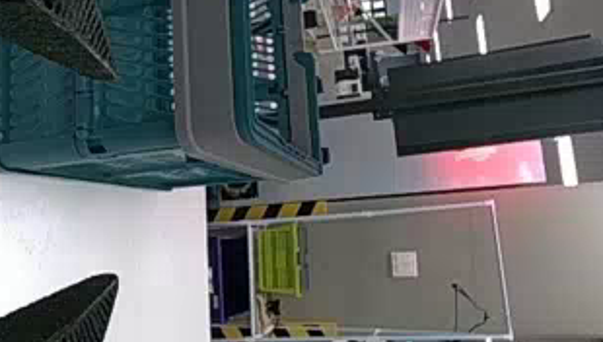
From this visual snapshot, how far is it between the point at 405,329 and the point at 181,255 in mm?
1774

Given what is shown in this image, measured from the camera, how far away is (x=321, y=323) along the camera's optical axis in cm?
215.4

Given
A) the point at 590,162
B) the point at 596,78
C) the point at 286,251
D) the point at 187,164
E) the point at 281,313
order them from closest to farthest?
the point at 187,164
the point at 596,78
the point at 286,251
the point at 281,313
the point at 590,162

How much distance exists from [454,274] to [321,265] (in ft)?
2.173

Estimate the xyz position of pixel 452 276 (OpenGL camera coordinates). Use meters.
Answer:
(0.739, -0.524, -2.110)

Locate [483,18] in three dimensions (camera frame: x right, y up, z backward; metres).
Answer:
(2.205, 1.858, -5.249)

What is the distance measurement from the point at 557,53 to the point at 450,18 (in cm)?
417.5

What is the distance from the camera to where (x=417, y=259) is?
215.9 cm

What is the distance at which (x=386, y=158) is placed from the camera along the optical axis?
7.473ft

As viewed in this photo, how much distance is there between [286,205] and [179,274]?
67.15 inches

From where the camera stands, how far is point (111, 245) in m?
0.474

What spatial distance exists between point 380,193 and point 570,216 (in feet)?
2.904

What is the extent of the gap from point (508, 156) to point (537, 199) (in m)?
0.243

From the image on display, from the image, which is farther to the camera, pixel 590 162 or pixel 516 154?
pixel 590 162

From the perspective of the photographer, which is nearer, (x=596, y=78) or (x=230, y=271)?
(x=596, y=78)

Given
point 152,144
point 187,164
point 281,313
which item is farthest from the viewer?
point 281,313

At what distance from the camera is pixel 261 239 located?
2.026 meters

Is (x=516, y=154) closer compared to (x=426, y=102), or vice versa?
(x=426, y=102)

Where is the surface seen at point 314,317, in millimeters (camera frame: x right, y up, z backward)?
(63, -779, -2234)

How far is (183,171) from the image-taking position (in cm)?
45.6

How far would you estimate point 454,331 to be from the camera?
2055 millimetres

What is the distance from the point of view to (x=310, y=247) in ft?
7.549

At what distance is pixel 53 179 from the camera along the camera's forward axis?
0.400 m
